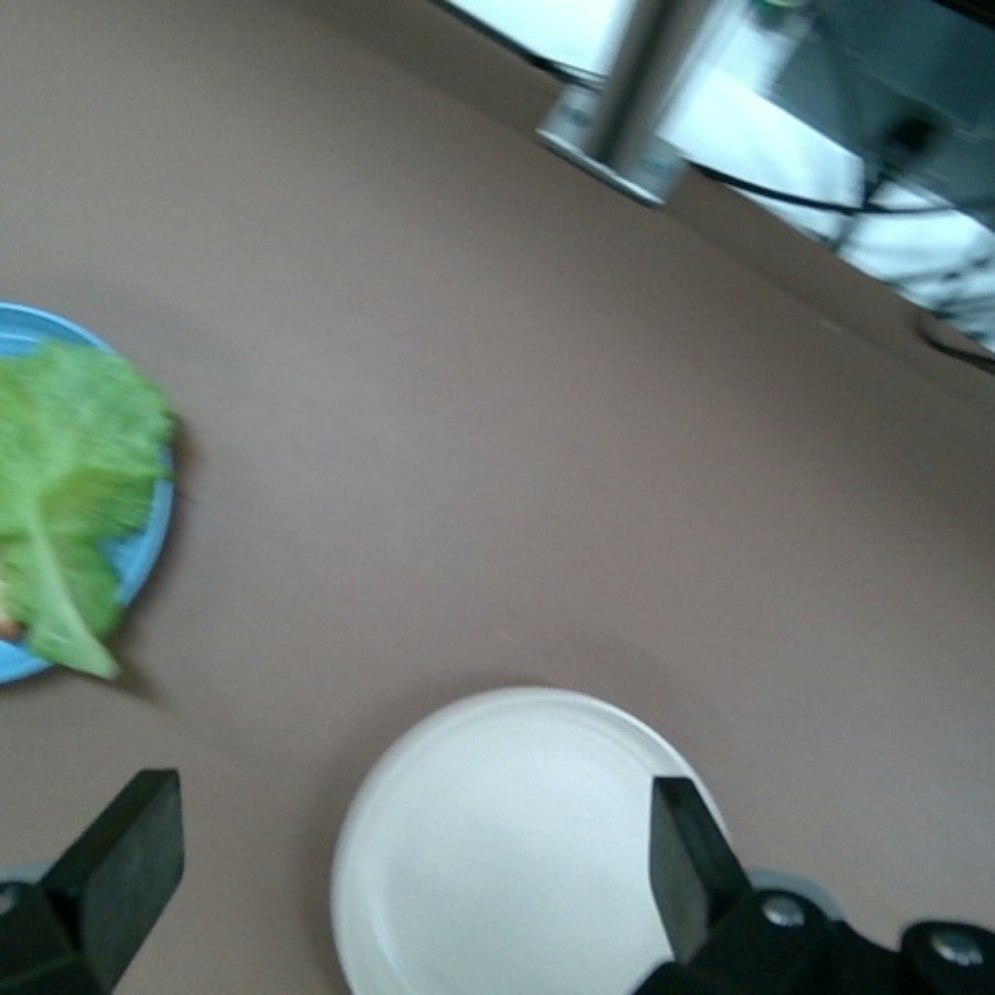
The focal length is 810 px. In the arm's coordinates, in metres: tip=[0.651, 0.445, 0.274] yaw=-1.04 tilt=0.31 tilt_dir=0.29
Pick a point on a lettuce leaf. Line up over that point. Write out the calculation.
Lettuce leaf: at (52, 475)
Where the gripper would land: (414, 706)
Gap right in the image ≈ -0.173 m
Gap up in the image ≈ 0.113 m
Image right, in the arm's axes = (cos(yaw), sin(yaw)) = (cos(-1.04), sin(-1.04)) = (0.506, -0.862)
Image up, in the arm's axes = (-sin(yaw), cos(yaw)) = (0.862, 0.506)
Move = gap right × image right + gap up × image up = -0.173 × (0.506, -0.862) + 0.113 × (0.862, 0.506) = (0.010, 0.206) m
Goal = tip + move = (0.651, 0.445) + (0.010, 0.206) = (0.661, 0.651) m
Length of the move = √(0.010² + 0.206²) = 0.206 m
Lined up to begin with (within 0.02 m)? 0.206 ≥ 0.02, so no
